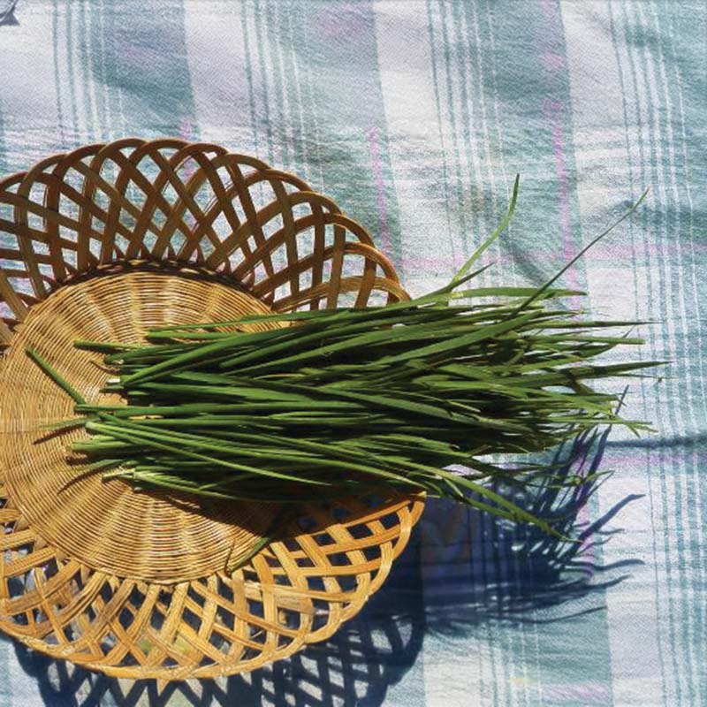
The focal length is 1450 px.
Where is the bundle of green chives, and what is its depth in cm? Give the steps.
Position in the image: (359, 397)
Opposite edges: (67, 423), (650, 361)
Apparent size = √((650 − 67)² + (423 − 361)²) = 586 px
Physical size ≈ 27.0 cm
Distance from the camera = focal length × physical size / apparent size = 1450 × 27.0 / 586 = 66.8 cm
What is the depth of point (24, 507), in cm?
68.4
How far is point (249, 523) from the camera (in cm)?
69.6
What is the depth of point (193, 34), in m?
0.755
